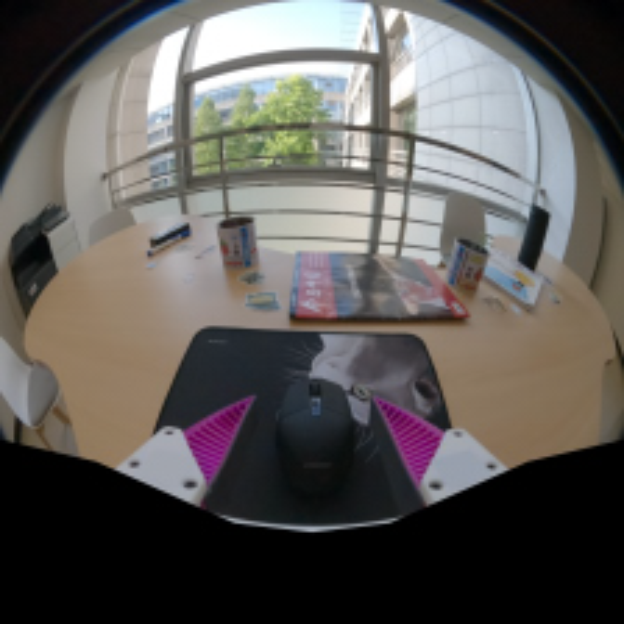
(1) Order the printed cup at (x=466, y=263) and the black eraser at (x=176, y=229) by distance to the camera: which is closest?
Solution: The printed cup
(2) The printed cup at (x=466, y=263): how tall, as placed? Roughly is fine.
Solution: 8cm
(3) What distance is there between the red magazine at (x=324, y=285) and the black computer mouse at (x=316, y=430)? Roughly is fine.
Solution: 26cm
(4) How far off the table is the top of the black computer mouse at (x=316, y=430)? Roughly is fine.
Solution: 5cm
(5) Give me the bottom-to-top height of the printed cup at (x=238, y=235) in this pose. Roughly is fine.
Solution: 8cm
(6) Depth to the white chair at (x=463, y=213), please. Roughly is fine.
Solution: 112cm
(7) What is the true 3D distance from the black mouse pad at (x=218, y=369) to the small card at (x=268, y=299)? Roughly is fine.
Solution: 14cm
